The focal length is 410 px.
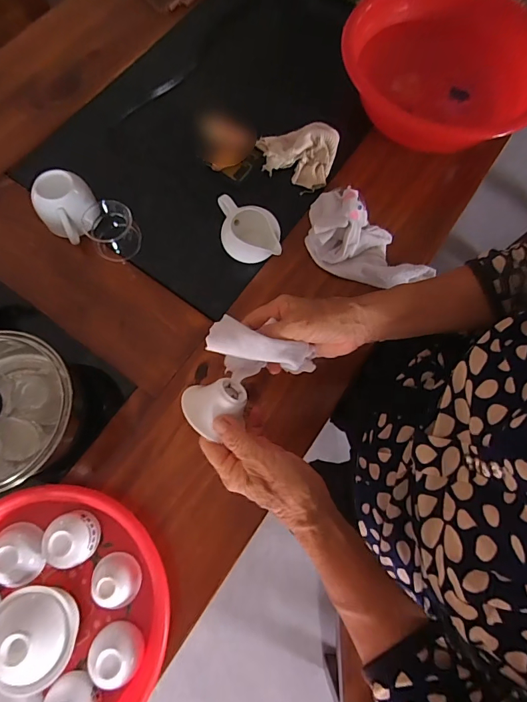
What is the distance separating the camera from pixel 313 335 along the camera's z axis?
0.364m

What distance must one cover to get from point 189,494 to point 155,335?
0.657 ft

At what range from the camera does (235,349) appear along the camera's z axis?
362 mm

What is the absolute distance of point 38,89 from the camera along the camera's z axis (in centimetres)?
62.8

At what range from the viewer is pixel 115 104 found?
64.2 cm

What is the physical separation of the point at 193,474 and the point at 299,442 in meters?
0.134

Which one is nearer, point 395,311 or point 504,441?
point 504,441

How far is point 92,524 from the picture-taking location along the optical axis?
1.545 feet

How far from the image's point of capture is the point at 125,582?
452 mm

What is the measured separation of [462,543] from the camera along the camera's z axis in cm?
28.2

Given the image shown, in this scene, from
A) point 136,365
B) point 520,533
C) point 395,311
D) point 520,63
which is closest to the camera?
point 520,533

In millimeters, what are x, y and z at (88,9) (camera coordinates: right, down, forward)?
(-293, -572, 642)

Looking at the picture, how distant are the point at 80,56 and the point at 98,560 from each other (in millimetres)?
748

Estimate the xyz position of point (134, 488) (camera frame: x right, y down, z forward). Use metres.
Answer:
(-0.153, 0.160, 0.501)

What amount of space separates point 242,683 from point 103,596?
820 millimetres

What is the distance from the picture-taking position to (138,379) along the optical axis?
1.727ft

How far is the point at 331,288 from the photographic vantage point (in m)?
0.551

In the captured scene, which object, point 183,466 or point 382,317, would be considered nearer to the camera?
point 382,317

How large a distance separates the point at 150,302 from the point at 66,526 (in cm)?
27.5

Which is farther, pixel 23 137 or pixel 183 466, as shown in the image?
pixel 23 137

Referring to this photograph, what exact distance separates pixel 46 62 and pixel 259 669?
4.405 ft

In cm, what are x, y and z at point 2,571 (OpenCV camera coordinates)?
(-27.3, 22.7, 45.3)

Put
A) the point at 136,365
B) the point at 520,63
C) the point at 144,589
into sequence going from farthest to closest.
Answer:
the point at 520,63
the point at 136,365
the point at 144,589
